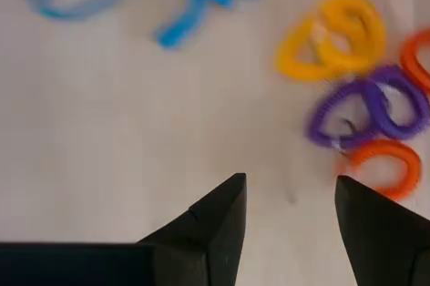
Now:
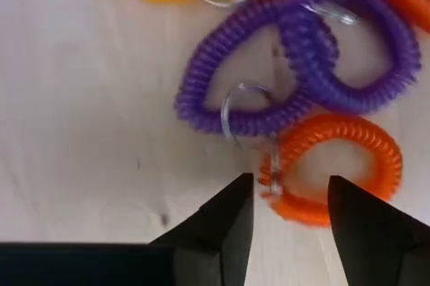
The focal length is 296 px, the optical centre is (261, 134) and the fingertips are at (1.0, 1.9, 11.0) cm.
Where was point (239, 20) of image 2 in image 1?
[341, 89]
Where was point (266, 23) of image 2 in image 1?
[354, 91]
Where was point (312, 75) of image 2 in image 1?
[378, 118]
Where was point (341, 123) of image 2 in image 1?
[388, 145]
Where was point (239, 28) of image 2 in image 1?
[342, 92]
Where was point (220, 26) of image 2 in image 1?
[331, 92]
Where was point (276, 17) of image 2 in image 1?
[359, 89]
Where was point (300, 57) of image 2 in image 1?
[372, 108]
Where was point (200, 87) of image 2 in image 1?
[317, 121]
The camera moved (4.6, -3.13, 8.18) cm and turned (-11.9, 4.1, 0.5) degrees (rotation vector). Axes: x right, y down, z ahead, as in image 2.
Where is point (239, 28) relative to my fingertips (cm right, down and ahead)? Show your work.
In image 1: (342, 92)
Lens distortion: small
Corrected for the turn = (342, 92) rotated by (11.9, -4.1, -0.5) degrees = (323, 27)
Parallax in x = 323 - 239 = 84 px
Pixels from centre = 323 - 261 = 62 px
Depth = (focal length * move right - pixels from centre * move ahead) / parallax = (296 * 4.6 - 62 * 8.18) / 84 = (1361.6 - 507.16) / 84 = 854.44 / 84 = 10.2 cm
Right of the camera = (x - centre x) * depth / focal length = (239 - 261) * 10.2 / 296 = -0.8 cm
Down from the camera = (y - centre y) * depth / focal length = (28 - 134) * 10.2 / 296 = -3.7 cm
From the fingertips = (right, down, depth) - fingertips = (-0.8, -3.7, 10.2) - (1.0, 1.9, 11.0) = (-1.8, -5.6, -0.8) cm
Would closing now pinch that exact spot? no
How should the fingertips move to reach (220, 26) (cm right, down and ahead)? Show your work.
In image 1: (331, 92)
Lens distortion: small
Corrected for the turn = (331, 92) rotated by (11.9, -4.1, -0.5) degrees = (311, 27)
Parallax in x = 311 - 220 = 91 px
Pixels from centre = 311 - 261 = 50 px
Depth = (focal length * move right - pixels from centre * move ahead) / parallax = (296 * 4.6 - 50 * 8.18) / 91 = (1361.6 - 409) / 91 = 952.6 / 91 = 10.5 cm
Right of the camera = (x - centre x) * depth / focal length = (220 - 261) * 10.5 / 296 = -1.5 cm
Down from the camera = (y - centre y) * depth / focal length = (26 - 134) * 10.5 / 296 = -3.8 cm
From the fingertips = (right, down, depth) - fingertips = (-1.5, -3.8, 10.5) - (1.0, 1.9, 11.0) = (-2.5, -5.7, -0.5) cm
Would closing now pinch that exact spot? no
